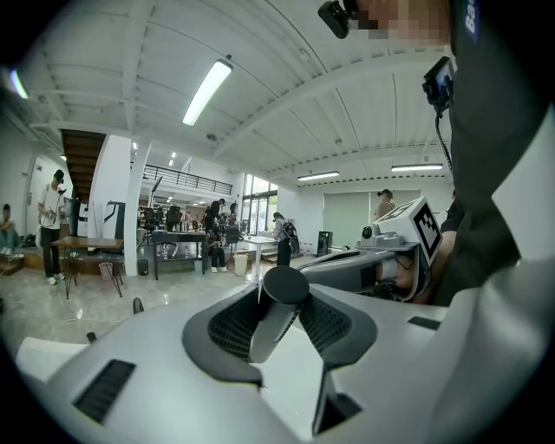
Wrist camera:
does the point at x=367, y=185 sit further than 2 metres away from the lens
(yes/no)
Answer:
yes
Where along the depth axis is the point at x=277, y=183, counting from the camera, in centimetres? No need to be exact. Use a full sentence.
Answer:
The point at x=277, y=183 sits 459 centimetres from the camera.
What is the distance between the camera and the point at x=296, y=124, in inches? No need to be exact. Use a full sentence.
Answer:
The z-distance from the camera to the point at x=296, y=124 is 77 inches.
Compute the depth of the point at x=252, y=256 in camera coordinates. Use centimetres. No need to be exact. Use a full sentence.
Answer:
Measured from the camera, the point at x=252, y=256 is 386 centimetres away.
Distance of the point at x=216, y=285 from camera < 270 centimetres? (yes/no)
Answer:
yes
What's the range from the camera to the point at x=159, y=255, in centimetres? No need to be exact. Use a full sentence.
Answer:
From the viewpoint of this photo, the point at x=159, y=255 is 207 centimetres away.
